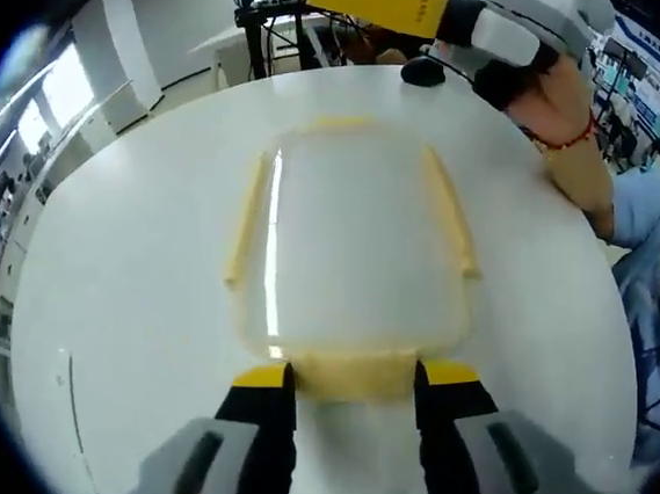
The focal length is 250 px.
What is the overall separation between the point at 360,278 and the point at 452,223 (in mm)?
79

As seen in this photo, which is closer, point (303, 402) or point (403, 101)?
point (303, 402)

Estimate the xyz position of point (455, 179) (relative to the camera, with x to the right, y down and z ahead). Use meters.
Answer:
(0.104, -0.058, 0.180)

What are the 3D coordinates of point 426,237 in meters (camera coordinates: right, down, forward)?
(0.064, -0.007, 0.154)

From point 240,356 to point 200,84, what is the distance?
3915 millimetres

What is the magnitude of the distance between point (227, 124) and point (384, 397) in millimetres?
323

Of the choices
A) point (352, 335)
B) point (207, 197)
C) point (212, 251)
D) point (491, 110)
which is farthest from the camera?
point (491, 110)

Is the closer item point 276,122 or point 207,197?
point 207,197

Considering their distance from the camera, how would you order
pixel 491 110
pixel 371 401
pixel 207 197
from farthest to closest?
pixel 491 110
pixel 207 197
pixel 371 401

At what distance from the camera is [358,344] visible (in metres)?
0.125

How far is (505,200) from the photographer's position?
0.543 ft

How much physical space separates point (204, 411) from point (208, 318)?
2.42 inches

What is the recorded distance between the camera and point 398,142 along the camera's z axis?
0.685 feet

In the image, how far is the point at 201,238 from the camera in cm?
17.4

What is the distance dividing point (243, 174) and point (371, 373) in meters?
0.189

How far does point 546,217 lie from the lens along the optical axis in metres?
0.153

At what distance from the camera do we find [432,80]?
281mm

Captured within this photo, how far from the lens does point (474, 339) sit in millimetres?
117

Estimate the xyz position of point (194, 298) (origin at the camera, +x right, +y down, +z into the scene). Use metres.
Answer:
(-0.095, 0.035, 0.149)

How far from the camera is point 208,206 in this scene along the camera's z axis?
19.0cm

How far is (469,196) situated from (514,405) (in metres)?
0.158

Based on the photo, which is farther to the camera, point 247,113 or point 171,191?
point 247,113

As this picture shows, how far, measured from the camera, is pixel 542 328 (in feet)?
0.361
